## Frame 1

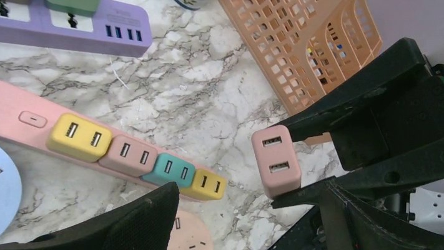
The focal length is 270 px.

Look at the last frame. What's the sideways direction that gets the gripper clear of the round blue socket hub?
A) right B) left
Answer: A
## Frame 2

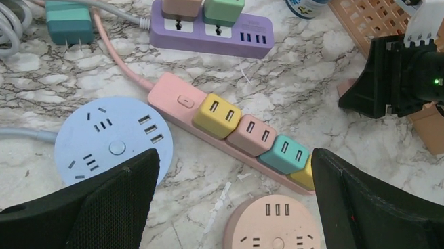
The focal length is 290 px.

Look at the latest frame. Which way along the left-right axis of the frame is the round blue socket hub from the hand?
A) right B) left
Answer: B
